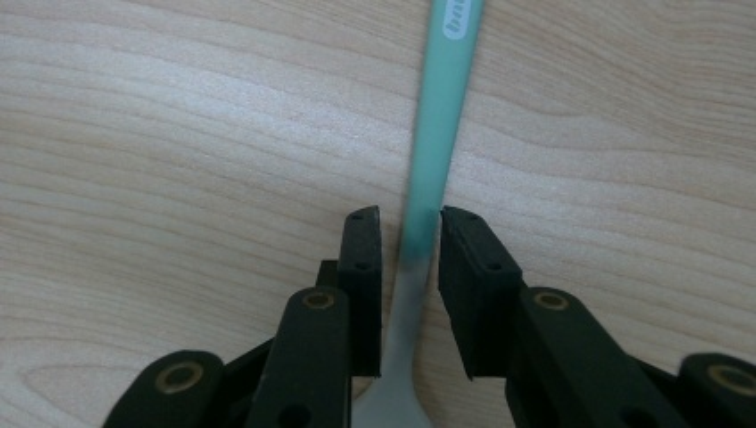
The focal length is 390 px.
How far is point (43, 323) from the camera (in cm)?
11.7
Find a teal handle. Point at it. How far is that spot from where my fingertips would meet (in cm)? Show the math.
Where the fingertips would meet: at (407, 243), depth ≈ 11.2 cm
Teal handle: at (432, 168), depth ≈ 10.3 cm
Ahead = object depth - fingertip depth = 10.3 - 11.2 = -0.9 cm
Right of the fingertips ≈ 0.6 cm
Down from the fingertips ≈ -2.1 cm
Total distance = √(ahead² + right² + down²) = √((-0.9)² + 0.6² + (-2.1)²) = 2.4 cm
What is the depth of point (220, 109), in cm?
11.6
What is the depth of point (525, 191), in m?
0.119
